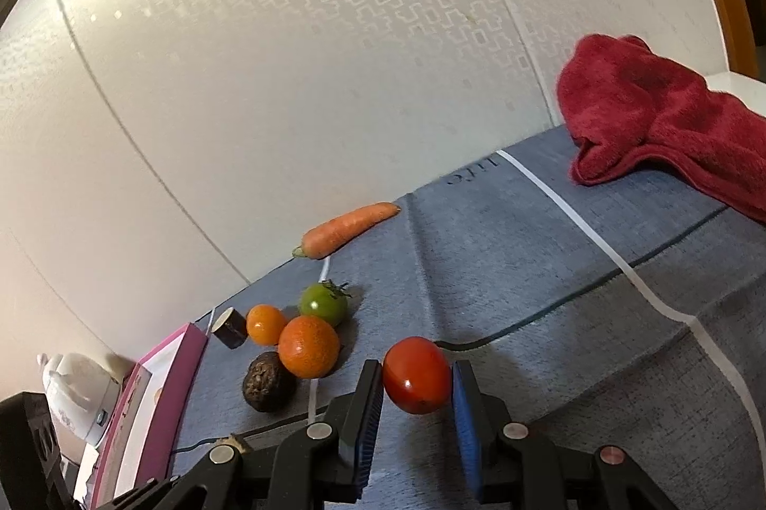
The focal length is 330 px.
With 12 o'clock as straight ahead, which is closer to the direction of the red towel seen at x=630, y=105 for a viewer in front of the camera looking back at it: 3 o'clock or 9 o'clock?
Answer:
9 o'clock
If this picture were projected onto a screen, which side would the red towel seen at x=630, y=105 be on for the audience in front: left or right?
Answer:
Right
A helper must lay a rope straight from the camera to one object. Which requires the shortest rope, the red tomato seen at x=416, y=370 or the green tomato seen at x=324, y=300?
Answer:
The red tomato
